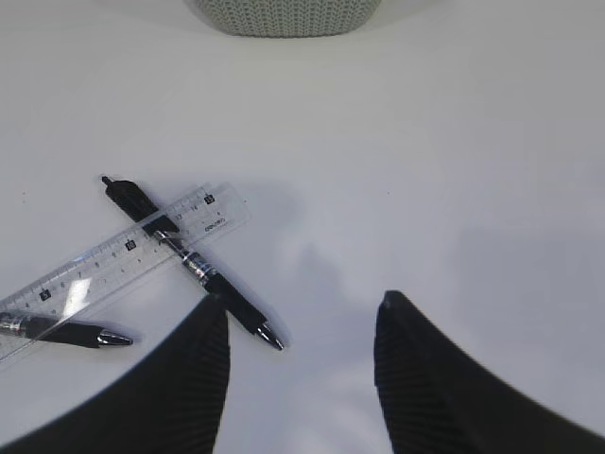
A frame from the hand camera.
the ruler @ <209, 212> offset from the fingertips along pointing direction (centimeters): 14.4
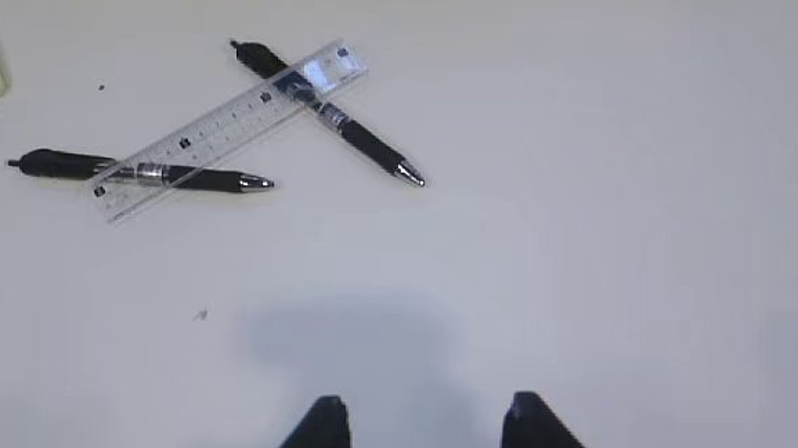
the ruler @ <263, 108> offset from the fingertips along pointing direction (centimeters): 27.4
